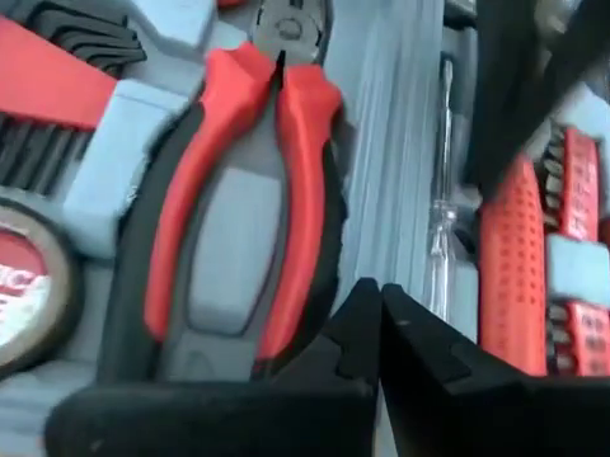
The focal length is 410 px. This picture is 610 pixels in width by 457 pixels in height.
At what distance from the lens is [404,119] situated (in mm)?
148

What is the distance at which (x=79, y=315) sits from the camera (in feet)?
0.370

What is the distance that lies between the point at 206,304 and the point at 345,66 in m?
0.099

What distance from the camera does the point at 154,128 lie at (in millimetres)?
122

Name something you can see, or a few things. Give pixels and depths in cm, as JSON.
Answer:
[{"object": "grey ridge", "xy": [386, 191], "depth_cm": 13.8}]

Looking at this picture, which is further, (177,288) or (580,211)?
(580,211)

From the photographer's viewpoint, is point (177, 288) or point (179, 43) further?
point (179, 43)

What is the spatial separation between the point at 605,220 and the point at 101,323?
0.174 m

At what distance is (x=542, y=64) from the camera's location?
0.346 feet

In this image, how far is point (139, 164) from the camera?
0.386ft

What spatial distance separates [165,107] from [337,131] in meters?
0.055

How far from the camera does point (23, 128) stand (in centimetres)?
12.2

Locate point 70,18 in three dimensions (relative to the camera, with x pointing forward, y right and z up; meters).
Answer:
(0.136, -0.073, 0.066)

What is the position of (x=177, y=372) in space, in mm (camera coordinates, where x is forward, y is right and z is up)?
(104, -31, -36)

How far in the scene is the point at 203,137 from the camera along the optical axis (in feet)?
0.393

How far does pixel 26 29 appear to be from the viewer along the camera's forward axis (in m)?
0.129

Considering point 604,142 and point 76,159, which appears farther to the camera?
point 604,142

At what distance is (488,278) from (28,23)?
161 millimetres
